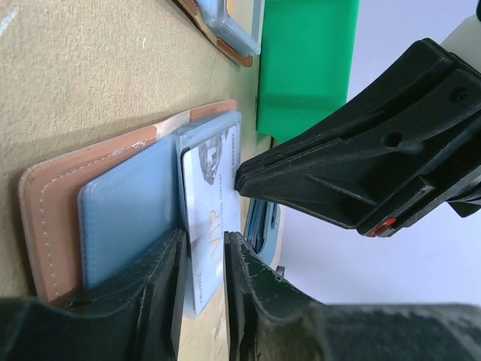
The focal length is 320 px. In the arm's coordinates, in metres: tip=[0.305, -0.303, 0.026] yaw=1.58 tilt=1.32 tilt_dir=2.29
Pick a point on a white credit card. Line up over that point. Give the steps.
White credit card: at (211, 159)
Where the gripper would land: (196, 235)
Gap right in the picture ≈ 0.013 m
Gap up in the picture ≈ 0.034 m
Picture right, in the arm's axes = (cos(yaw), sin(yaw)) = (cos(1.58), sin(1.58)) = (-0.009, 1.000)
Picture up, in the arm's axes = (-sin(yaw), cos(yaw)) = (-1.000, -0.009)
Move = gap right × picture right + gap up × picture up = 0.013 × (-0.009, 1.000) + 0.034 × (-1.000, -0.009) = (-0.034, 0.013) m
New position = tip + move = (0.305, -0.303) + (-0.034, 0.013) = (0.271, -0.290) m
Length of the move = √((-0.034)² + 0.013²) = 0.036 m
Lined up before the move (within 0.02 m)? 0.036 ≥ 0.02, so no
